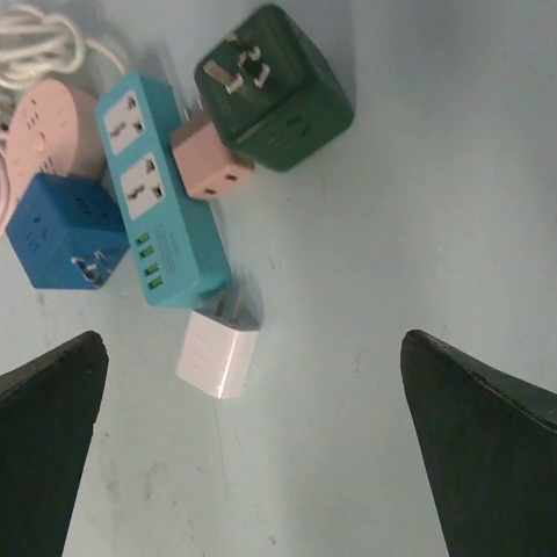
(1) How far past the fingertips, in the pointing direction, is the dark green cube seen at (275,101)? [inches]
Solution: Approximately 5.2 inches
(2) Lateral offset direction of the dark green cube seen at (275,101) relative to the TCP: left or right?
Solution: Right
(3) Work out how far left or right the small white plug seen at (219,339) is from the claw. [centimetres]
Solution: Left: 1.9 centimetres
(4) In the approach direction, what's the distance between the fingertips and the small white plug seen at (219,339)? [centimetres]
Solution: Approximately 7.4 centimetres
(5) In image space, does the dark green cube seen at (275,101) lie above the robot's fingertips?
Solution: Yes
